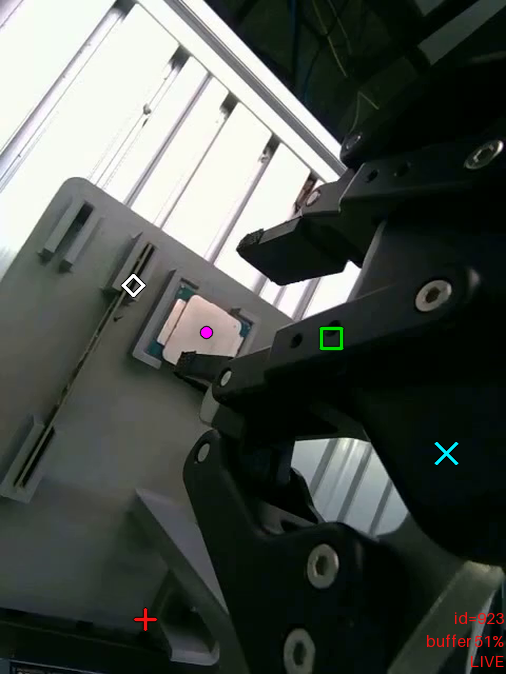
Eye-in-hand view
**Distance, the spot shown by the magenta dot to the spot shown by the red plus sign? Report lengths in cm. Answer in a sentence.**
The segment joining the spot shown by the magenta dot and the spot shown by the red plus sign has a length of 17.7 cm.

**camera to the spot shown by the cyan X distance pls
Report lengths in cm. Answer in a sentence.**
As far as I can tell, the spot shown by the cyan X is 6.0 cm from the camera.

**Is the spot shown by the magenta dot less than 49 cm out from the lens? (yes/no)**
Yes

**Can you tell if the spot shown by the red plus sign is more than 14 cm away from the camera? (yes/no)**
Yes

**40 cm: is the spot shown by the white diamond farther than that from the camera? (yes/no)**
No

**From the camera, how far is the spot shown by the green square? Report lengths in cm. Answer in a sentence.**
The depth of the spot shown by the green square is 7.9 cm.

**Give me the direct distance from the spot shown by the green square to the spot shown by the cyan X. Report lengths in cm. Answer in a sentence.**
distance from the spot shown by the green square to the spot shown by the cyan X is roughly 2.8 cm

